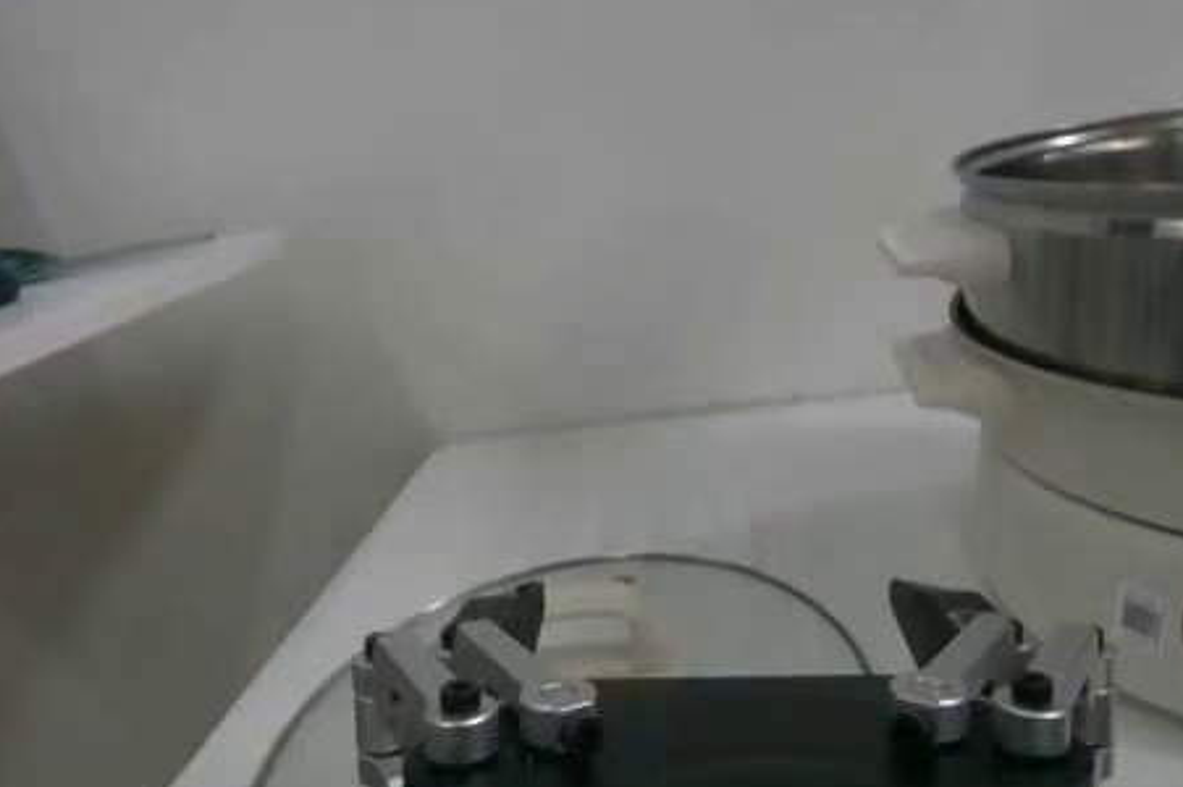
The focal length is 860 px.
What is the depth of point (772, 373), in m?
0.738
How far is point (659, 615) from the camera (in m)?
0.467
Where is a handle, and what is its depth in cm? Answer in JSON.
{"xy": [948, 250], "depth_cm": 35.6}
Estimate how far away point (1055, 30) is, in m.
0.635
